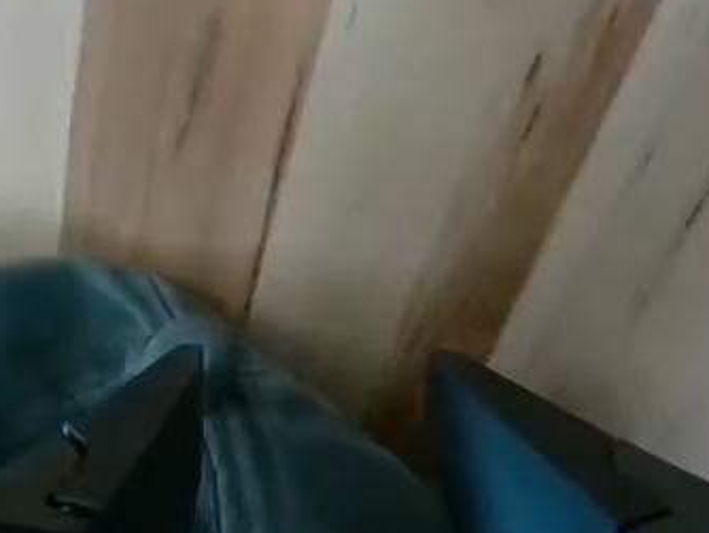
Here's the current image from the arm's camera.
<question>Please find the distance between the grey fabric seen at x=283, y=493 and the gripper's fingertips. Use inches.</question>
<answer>Around 0.8 in.</answer>
